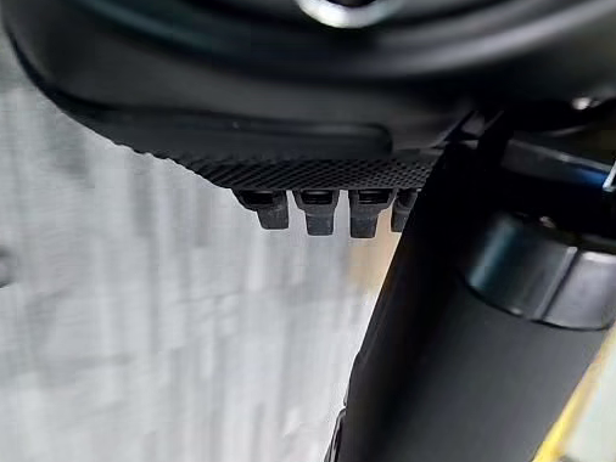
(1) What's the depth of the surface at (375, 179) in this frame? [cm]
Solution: From where the picture was taken, the surface at (375, 179) is about 9.5 centimetres away.
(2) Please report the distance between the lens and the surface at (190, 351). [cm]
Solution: Relative to the camera, the surface at (190, 351) sits at a depth of 75.1 centimetres.
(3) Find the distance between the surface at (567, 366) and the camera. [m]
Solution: Looking through the camera, the surface at (567, 366) is about 0.054 metres away.
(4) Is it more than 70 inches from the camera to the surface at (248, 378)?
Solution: No
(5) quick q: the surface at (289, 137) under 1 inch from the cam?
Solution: No
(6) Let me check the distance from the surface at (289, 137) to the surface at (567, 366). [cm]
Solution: Between the surface at (289, 137) and the surface at (567, 366), the distance is 5.9 centimetres.
